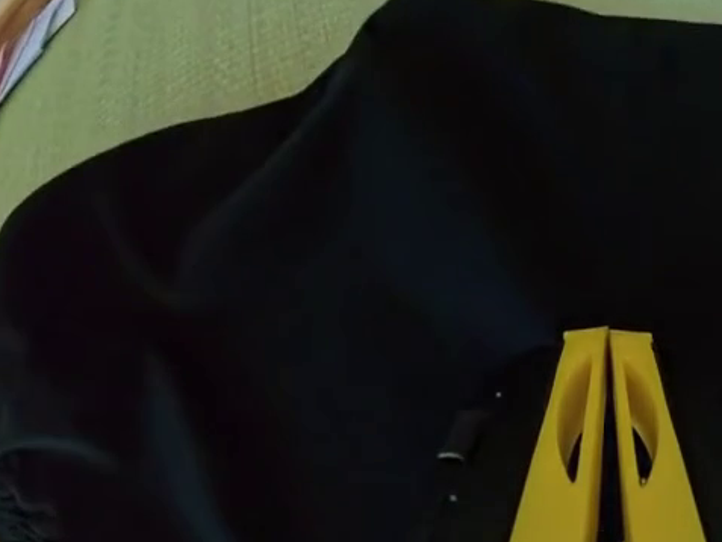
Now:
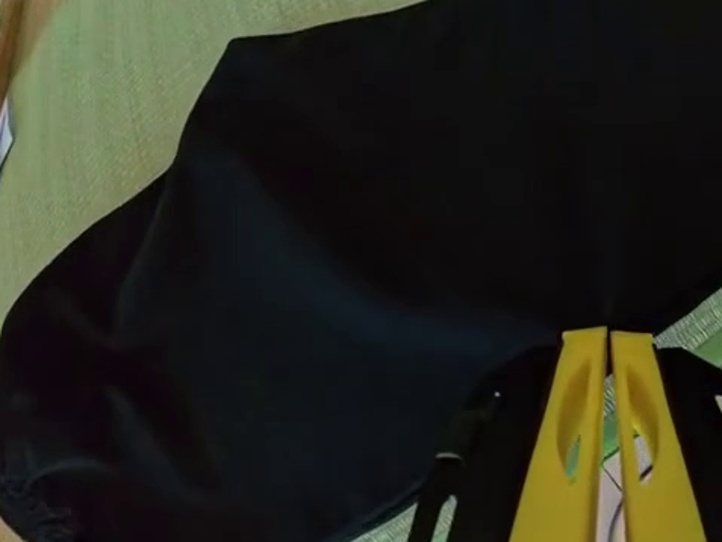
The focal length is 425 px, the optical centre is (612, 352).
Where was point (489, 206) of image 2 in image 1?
[702, 255]
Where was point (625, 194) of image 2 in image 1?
out of view
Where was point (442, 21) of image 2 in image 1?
[654, 49]
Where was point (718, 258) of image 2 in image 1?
out of view
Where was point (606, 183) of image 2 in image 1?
out of view
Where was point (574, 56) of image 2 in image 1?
out of view
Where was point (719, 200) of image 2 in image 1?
out of view
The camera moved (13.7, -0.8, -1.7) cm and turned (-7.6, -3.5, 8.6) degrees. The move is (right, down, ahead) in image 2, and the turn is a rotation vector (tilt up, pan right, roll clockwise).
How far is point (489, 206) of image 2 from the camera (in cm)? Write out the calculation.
Match in image 1: (702, 255)
Lens distortion: too large to triangulate
Estimated depth ≈ 25.7 cm
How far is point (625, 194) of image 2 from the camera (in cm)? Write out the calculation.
Match in image 1: out of view, so can't triangulate
Estimated depth ≈ 28.1 cm
